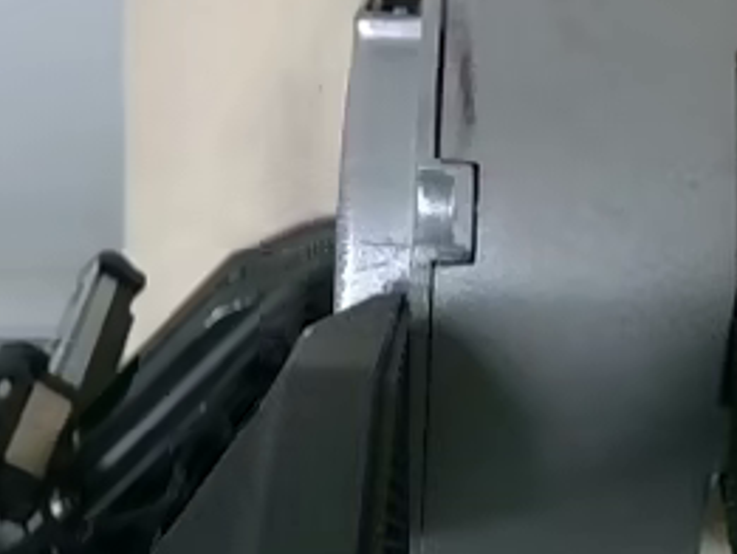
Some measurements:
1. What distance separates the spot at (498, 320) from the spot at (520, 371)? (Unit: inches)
approximately 0.2 in
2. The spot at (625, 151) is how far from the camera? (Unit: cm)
approximately 8.7 cm
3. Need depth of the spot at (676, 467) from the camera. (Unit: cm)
approximately 9.0 cm
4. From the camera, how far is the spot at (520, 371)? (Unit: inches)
approximately 3.5 in
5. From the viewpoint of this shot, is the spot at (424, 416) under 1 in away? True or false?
false
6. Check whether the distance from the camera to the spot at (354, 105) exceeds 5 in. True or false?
false
